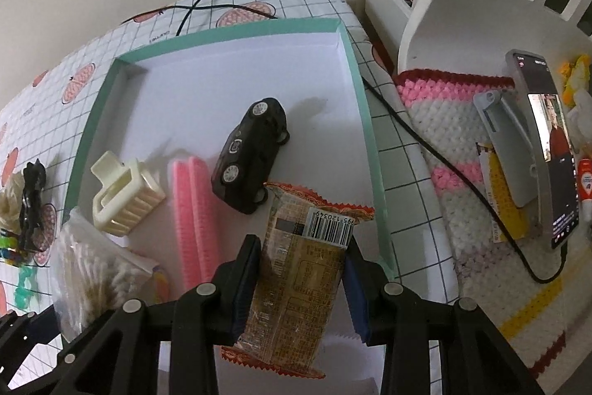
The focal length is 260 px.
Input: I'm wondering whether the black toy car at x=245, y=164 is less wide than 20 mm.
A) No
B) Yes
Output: A
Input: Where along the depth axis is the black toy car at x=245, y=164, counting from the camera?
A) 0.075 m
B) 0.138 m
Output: B
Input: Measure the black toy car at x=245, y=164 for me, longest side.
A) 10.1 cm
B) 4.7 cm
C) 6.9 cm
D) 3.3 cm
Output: C
